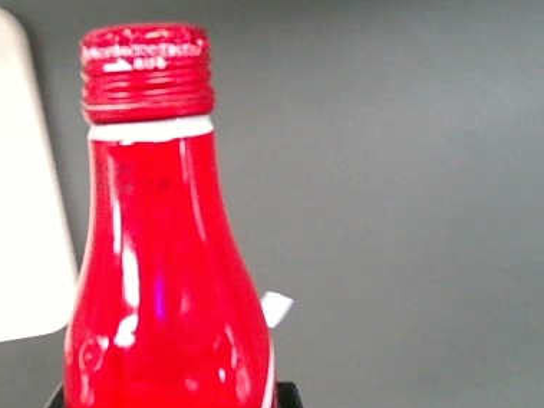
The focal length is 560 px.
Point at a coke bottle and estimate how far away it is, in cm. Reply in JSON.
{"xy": [168, 348], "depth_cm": 10.6}
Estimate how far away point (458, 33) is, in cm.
42.4
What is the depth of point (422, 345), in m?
0.46
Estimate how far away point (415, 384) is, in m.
0.46
